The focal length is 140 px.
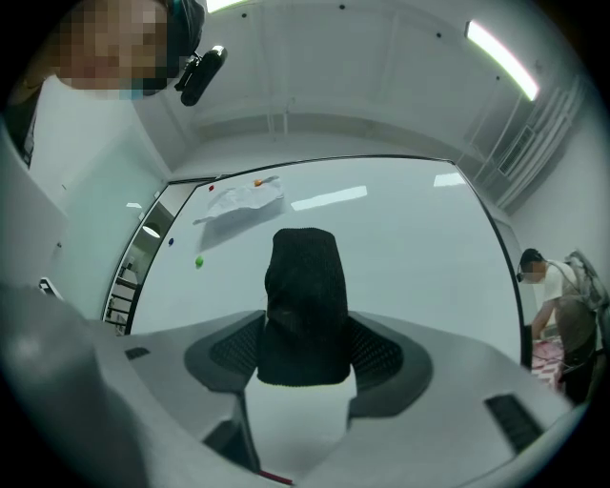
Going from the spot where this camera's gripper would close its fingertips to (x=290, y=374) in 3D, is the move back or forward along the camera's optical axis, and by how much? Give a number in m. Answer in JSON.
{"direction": "back", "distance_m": 0.029}

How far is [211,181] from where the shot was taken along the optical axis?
637 mm

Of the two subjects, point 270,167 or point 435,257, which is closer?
point 435,257

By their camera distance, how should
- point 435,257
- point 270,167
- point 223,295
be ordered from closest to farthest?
point 435,257 → point 223,295 → point 270,167

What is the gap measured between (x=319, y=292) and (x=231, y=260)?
0.312 metres

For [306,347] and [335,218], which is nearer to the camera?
[306,347]

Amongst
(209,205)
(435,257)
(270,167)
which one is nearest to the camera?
(435,257)

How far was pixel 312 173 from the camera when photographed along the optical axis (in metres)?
0.452

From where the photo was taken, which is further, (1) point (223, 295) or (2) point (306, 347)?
(1) point (223, 295)

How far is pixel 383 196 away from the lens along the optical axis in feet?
1.094

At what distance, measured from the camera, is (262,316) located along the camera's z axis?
98 mm

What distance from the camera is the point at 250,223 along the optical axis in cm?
39.2

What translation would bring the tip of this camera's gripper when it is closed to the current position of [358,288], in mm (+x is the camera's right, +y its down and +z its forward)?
(105, 30, 132)

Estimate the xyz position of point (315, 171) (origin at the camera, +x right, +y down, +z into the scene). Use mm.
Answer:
(38, -238, 456)

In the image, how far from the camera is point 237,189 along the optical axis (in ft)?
1.639

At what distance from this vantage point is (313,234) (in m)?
0.115

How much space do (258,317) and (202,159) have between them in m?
2.443

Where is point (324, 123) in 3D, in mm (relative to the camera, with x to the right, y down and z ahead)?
(296, -1684, 1701)

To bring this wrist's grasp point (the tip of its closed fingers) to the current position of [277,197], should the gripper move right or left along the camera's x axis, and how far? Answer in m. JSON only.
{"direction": "left", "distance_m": 0.064}

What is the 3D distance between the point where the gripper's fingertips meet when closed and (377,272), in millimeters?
199

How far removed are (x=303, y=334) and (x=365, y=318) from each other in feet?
0.144

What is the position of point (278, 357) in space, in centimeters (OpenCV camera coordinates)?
(-1.8, 8.4, 8.6)

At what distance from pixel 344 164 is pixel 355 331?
0.492 m

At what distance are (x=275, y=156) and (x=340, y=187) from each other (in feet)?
4.886

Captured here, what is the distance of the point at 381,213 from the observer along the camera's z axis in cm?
30.9

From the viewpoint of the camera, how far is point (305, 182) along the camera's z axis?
0.432 metres

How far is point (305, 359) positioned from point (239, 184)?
1.993ft
